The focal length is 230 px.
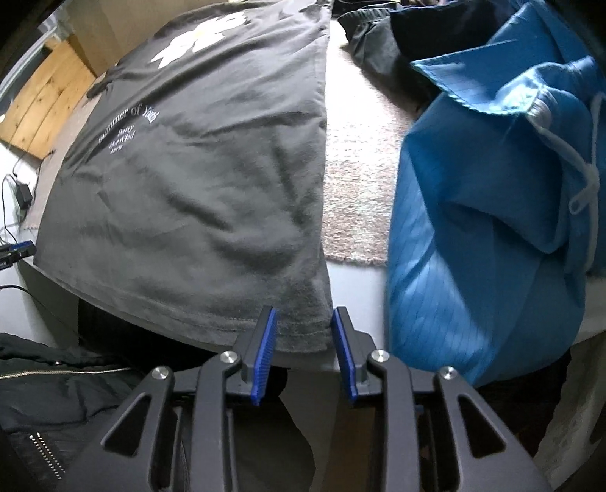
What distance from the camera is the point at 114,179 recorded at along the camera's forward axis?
196 mm

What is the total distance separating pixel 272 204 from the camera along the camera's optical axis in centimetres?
16.3

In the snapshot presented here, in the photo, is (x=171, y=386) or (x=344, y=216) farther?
(x=344, y=216)

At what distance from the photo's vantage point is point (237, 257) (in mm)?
155

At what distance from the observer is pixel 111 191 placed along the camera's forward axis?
19.2cm

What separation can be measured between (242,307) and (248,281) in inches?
0.69

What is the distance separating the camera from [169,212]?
17.3cm

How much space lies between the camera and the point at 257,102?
7.51 inches

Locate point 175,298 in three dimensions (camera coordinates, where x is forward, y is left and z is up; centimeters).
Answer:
(15.1, 9.4, -3.5)

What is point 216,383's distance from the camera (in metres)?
0.06

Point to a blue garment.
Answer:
(492,226)

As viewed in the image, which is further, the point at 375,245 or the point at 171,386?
the point at 375,245

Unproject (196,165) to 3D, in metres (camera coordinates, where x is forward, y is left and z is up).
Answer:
(0.185, 0.096, 0.077)

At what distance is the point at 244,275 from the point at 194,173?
0.11m

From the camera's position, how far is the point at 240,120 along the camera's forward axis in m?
0.18

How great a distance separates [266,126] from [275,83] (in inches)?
2.75

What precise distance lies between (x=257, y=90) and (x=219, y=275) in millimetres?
189
